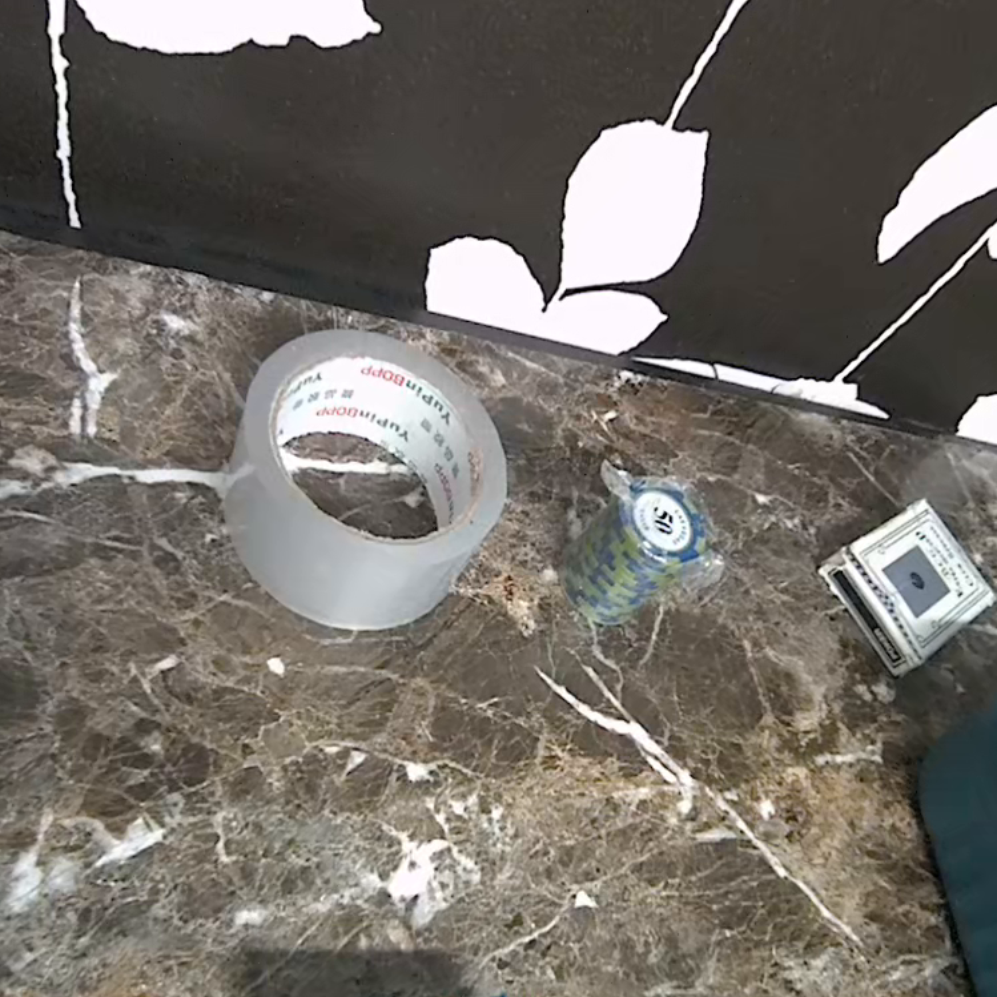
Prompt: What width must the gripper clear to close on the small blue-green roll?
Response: Something like 3.9 centimeters.

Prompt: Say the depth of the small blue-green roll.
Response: Approximately 35.3 centimeters.

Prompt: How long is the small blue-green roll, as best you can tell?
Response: Somewhere around 6.3 centimeters.

